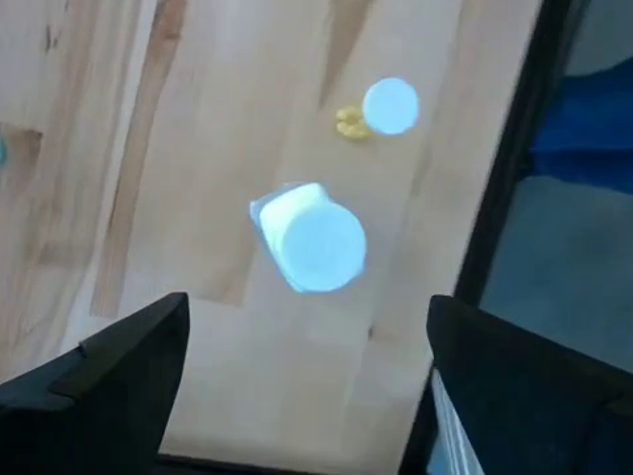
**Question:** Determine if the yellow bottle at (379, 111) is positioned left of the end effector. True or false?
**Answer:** False

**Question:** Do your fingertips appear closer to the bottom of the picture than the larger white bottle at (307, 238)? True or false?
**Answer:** True

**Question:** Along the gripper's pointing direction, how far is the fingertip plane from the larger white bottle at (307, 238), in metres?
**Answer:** Approx. 0.068 metres

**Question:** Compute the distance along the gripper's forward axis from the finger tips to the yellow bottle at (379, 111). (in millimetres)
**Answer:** Approx. 109 millimetres

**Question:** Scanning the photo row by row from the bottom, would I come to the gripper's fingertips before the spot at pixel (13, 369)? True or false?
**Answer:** False

